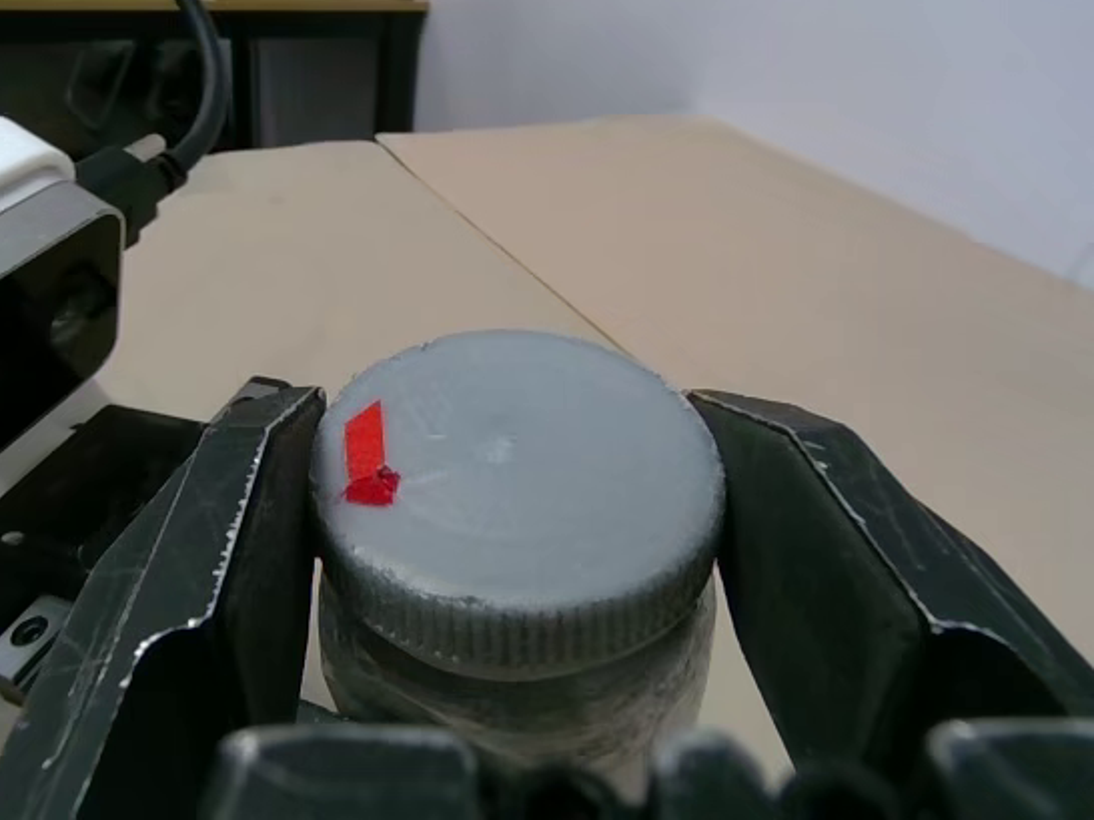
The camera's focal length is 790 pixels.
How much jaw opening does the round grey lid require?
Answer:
~1.7 in
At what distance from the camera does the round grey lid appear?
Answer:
~3.3 in
